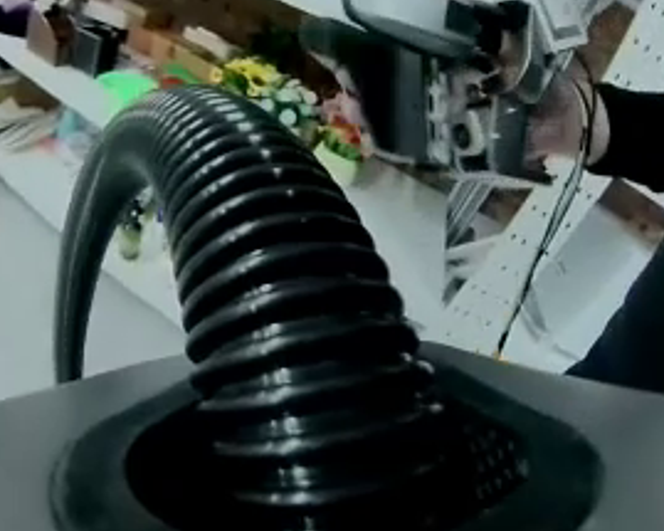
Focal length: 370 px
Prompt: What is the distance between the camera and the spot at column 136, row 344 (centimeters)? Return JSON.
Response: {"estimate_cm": 105.0}

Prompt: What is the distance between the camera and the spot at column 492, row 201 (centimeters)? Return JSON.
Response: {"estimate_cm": 114.5}

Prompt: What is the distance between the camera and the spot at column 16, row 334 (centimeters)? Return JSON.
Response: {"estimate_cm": 87.9}

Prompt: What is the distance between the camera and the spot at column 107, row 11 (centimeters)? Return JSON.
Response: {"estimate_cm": 100.9}

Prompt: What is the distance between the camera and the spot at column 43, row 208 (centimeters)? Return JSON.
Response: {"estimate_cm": 101.7}

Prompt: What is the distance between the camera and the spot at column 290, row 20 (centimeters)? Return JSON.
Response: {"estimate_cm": 111.1}

